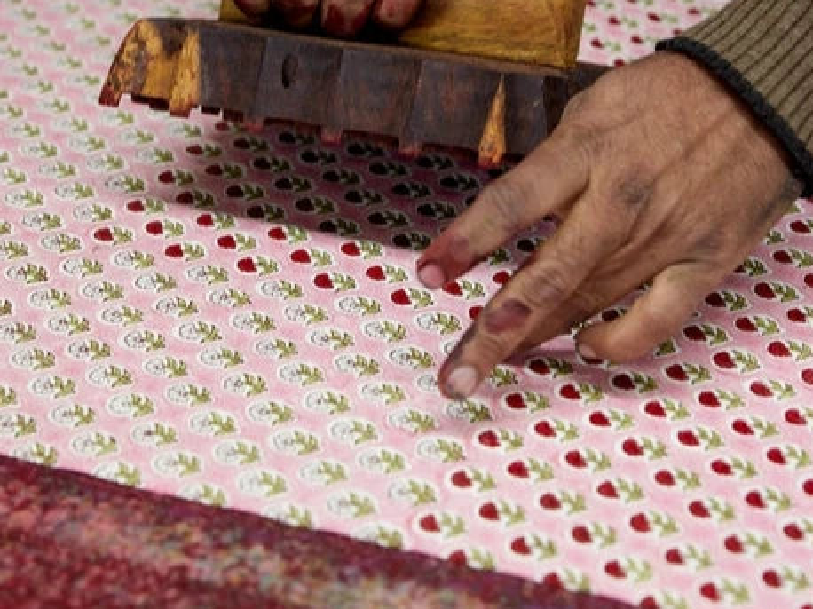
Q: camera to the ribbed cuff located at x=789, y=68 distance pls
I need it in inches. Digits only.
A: 34.8
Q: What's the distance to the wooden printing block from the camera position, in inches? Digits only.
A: 35.5
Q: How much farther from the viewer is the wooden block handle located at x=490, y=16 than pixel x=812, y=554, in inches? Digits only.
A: 6.4
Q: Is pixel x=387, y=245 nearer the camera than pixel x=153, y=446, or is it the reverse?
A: pixel x=153, y=446
